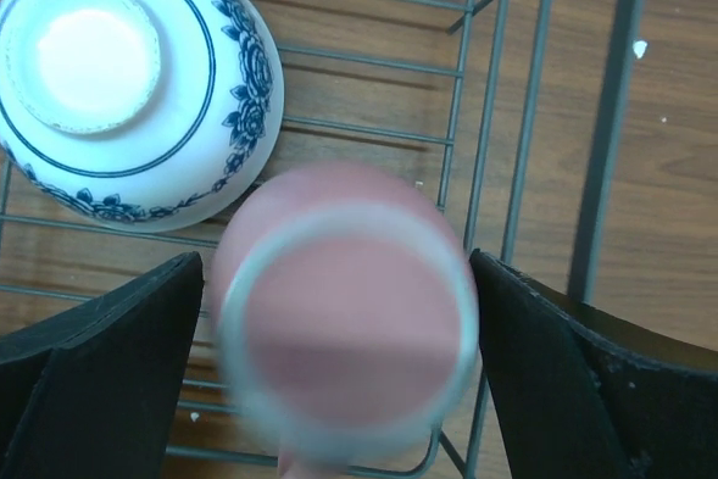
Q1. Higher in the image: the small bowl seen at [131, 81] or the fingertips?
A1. the small bowl seen at [131, 81]

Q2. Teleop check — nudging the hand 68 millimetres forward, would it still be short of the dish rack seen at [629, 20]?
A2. yes

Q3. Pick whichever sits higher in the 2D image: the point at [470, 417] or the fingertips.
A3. the fingertips

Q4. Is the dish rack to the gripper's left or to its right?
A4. right

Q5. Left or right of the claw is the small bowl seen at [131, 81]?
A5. left

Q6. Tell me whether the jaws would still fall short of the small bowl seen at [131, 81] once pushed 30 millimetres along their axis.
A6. yes

